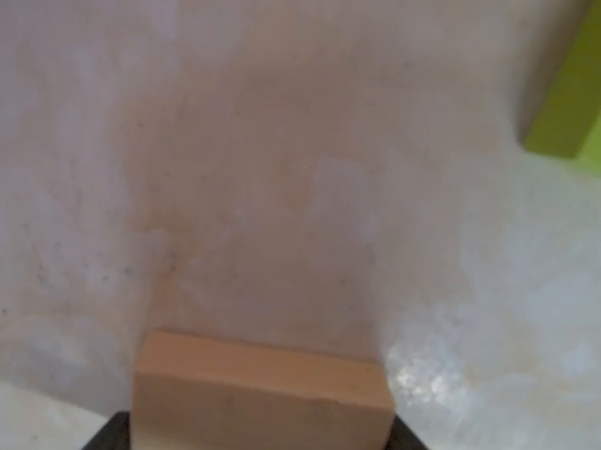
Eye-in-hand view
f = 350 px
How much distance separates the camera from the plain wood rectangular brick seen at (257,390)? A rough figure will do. The camera depth at the plain wood rectangular brick seen at (257,390) is 8 cm.
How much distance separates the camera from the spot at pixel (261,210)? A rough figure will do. The camera depth at the spot at pixel (261,210) is 8 cm.
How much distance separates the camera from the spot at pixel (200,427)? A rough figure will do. The camera depth at the spot at pixel (200,427) is 8 cm.
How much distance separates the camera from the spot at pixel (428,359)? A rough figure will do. The camera depth at the spot at pixel (428,359) is 9 cm.
